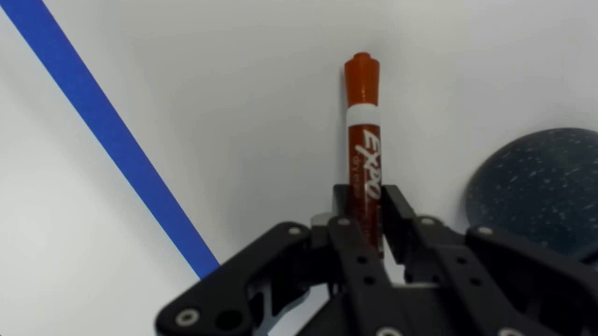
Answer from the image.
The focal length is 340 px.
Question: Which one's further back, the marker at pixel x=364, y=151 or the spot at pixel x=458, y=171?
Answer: spot at pixel x=458, y=171

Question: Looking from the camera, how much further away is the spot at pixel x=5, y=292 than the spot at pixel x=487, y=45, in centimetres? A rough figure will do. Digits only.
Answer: 13

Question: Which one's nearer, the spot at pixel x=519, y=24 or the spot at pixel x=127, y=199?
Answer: spot at pixel x=519, y=24

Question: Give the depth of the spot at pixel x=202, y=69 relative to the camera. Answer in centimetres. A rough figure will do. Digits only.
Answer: 19

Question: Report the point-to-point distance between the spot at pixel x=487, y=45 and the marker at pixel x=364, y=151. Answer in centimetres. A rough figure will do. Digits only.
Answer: 9

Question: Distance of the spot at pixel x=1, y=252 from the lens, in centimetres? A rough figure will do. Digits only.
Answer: 27

